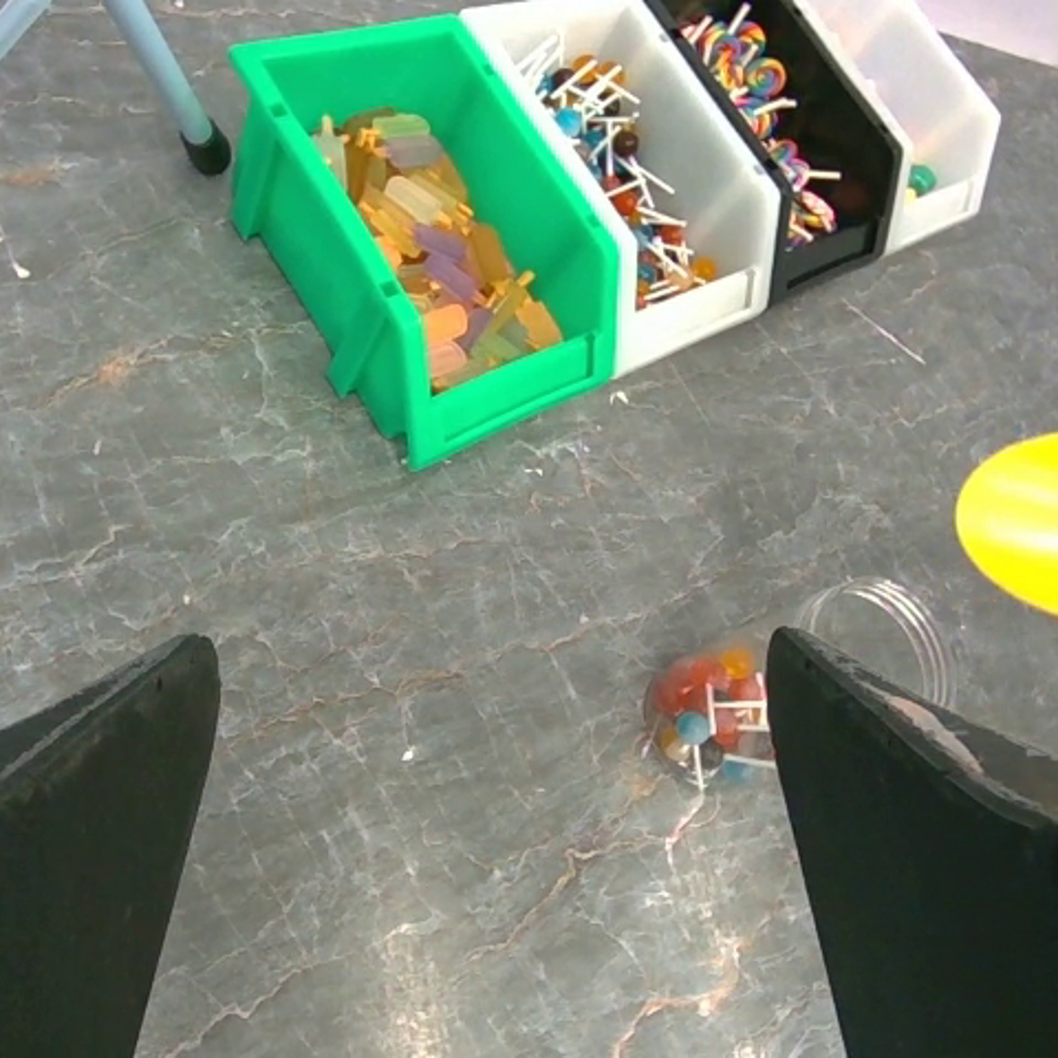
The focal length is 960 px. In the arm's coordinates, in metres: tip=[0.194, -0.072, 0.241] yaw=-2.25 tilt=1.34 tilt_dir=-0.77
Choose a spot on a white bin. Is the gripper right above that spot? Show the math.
White bin: pixel (695, 155)
Going straight down, the gripper lands at: (253, 837)
Gap right in the image ≈ 0.186 m
Gap up in the image ≈ 0.351 m
Image right, in the arm's axes = (cos(yaw), sin(yaw)) = (cos(-2.25), sin(-2.25)) = (-0.628, -0.778)
Image up, in the arm's axes = (-sin(yaw), cos(yaw)) = (0.778, -0.628)
Move = gap right × image right + gap up × image up = 0.186 × (-0.628, -0.778) + 0.351 × (0.778, -0.628) = (0.156, -0.365) m
Target = tip + move = (0.194, -0.072) + (0.156, -0.365) = (0.350, -0.437) m
Distance to move = √(0.156² + (-0.365)²) = 0.397 m
Lined up (within 0.02 m)? 0.397 ≥ 0.02, so no
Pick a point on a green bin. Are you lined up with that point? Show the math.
Green bin: pixel (411, 67)
Going straight down, the gripper lands at: (253, 837)
Gap right in the image ≈ 0.026 m
Gap up in the image ≈ 0.334 m
Image right, in the arm's axes = (cos(yaw), sin(yaw)) = (cos(-2.25), sin(-2.25)) = (-0.628, -0.778)
Image up, in the arm's axes = (-sin(yaw), cos(yaw)) = (0.778, -0.628)
Move = gap right × image right + gap up × image up = 0.026 × (-0.628, -0.778) + 0.334 × (0.778, -0.628) = (0.244, -0.230) m
Target = tip + move = (0.194, -0.072) + (0.244, -0.230) = (0.438, -0.302) m
Distance to move = √(0.244² + (-0.230)²) = 0.335 m
Lined up (within 0.02 m)? 0.335 ≥ 0.02, so no
